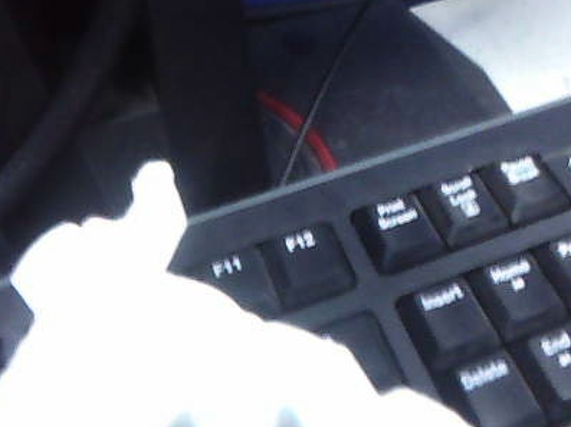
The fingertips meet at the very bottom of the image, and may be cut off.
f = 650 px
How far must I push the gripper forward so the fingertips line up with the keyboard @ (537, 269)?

2.1 inches

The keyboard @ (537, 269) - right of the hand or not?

Yes

